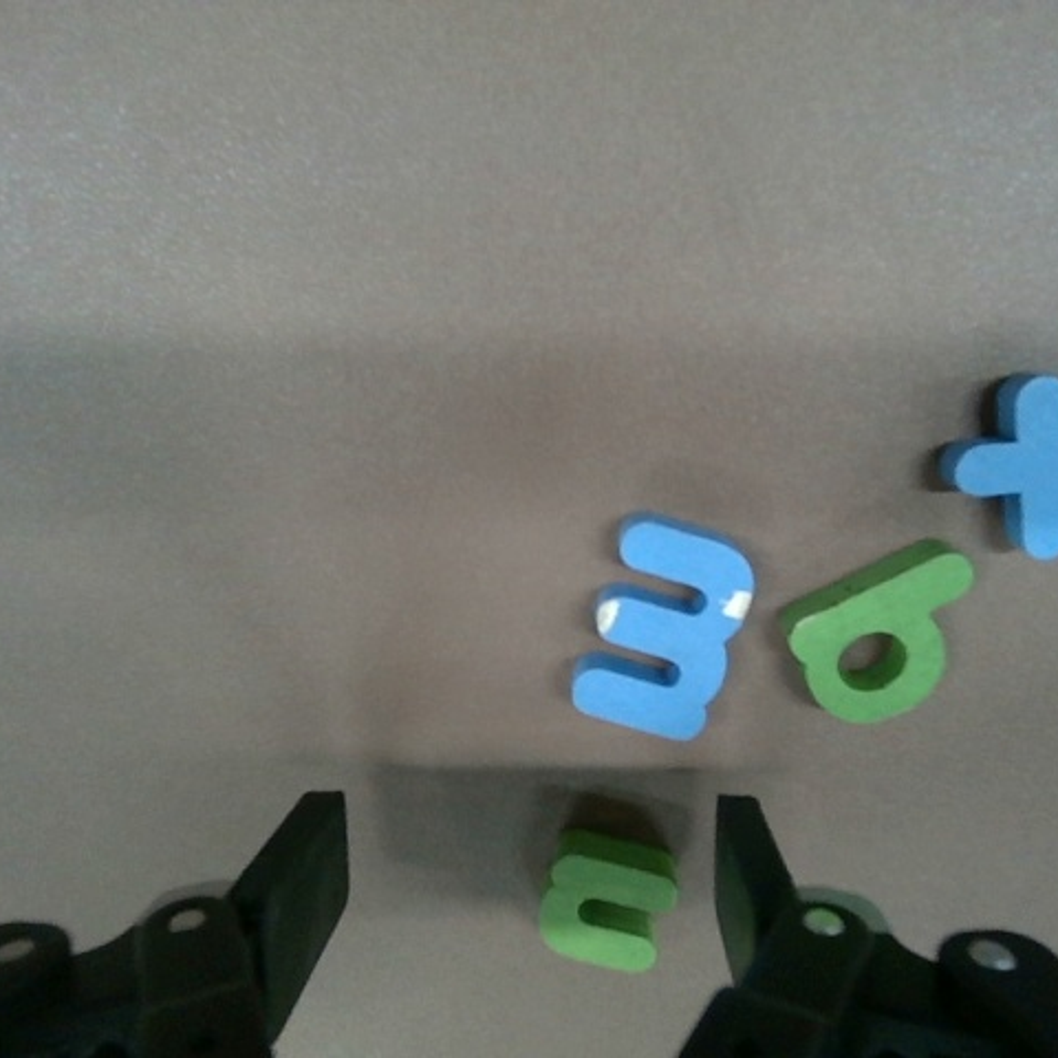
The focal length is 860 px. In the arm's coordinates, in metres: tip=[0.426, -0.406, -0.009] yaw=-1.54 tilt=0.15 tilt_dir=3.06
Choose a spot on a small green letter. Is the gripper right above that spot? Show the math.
Small green letter: at (609, 893)
Where the gripper would land: (529, 858)
Error right in the picture ≈ 0.016 m
Error up in the picture ≈ -0.003 m
Picture right, in the arm's axes = (cos(yaw), sin(yaw)) = (cos(-1.54), sin(-1.54)) = (0.031, -1.000)
Picture up, in the arm's axes = (-sin(yaw), cos(yaw)) = (1.000, 0.031)
Move = error right × picture right + error up × picture up = 0.016 × (0.031, -1.000) + (-0.003) × (1.000, 0.031) = (-0.003, -0.016) m
Target = tip + move = (0.426, -0.406) + (-0.003, -0.016) = (0.423, -0.422) m
Distance to move = √((-0.003)² + (-0.016)²) = 0.016 m
Lined up (within 0.02 m)? 0.016 < 0.02, so yes
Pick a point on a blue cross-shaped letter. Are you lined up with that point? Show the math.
Blue cross-shaped letter: at (1043, 463)
Where the gripper would land: (529, 858)
Error right in the picture ≈ 0.085 m
Error up in the picture ≈ 0.077 m
Picture right, in the arm's axes = (cos(yaw), sin(yaw)) = (cos(-1.54), sin(-1.54)) = (0.031, -1.000)
Picture up, in the arm's axes = (-sin(yaw), cos(yaw)) = (1.000, 0.031)
Move = error right × picture right + error up × picture up = 0.085 × (0.031, -1.000) + 0.077 × (1.000, 0.031) = (0.080, -0.083) m
Target = tip + move = (0.426, -0.406) + (0.080, -0.083) = (0.506, -0.489) m
Distance to move = √(0.080² + (-0.083)²) = 0.115 m
Lined up (within 0.02 m)? 0.115 ≥ 0.02, so no
